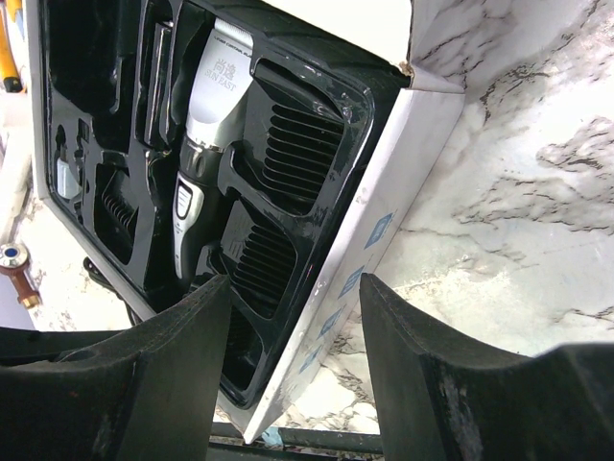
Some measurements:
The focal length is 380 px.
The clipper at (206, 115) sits 19 cm from the camera.
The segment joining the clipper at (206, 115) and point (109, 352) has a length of 14 cm.
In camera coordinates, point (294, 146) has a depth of 15 cm.
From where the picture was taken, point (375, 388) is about 12 cm away.
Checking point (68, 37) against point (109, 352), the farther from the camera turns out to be point (68, 37).
